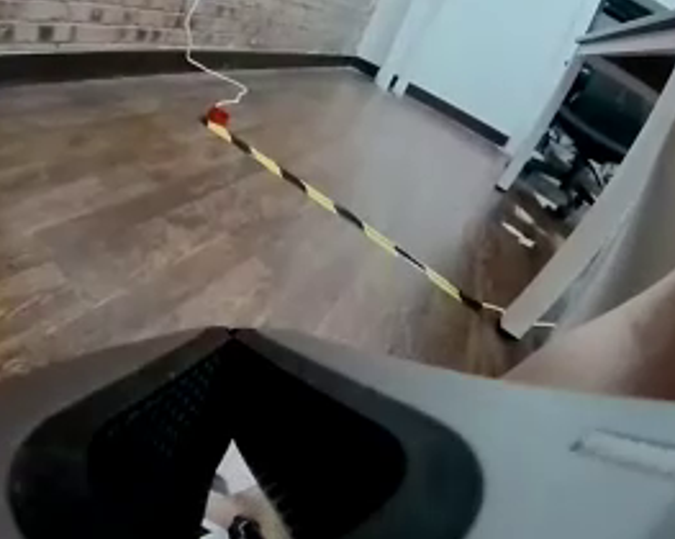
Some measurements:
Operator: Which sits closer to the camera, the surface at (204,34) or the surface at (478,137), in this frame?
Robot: surface at (204,34)
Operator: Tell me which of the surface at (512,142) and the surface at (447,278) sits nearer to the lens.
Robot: surface at (447,278)
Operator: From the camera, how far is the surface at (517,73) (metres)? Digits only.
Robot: 2.33
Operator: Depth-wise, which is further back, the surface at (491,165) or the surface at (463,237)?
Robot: surface at (491,165)
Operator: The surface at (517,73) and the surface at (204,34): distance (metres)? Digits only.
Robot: 2.09
